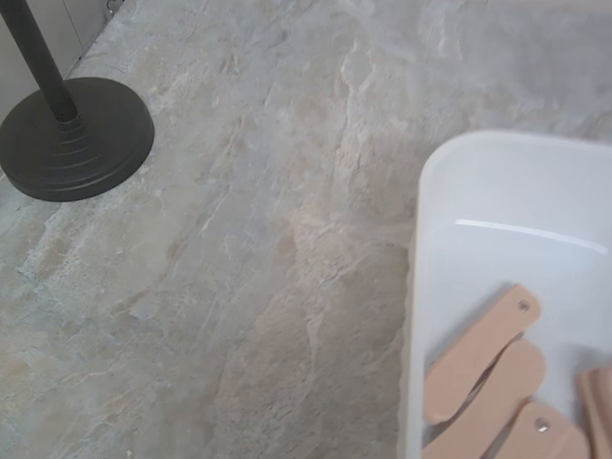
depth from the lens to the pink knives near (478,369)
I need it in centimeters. ~22.8 cm
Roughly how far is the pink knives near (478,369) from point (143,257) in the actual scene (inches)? ~8.2 in
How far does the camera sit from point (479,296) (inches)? ~10.0 in
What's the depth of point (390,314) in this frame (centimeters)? ~24.8 cm
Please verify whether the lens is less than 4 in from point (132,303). No
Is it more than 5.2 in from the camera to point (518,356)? Yes
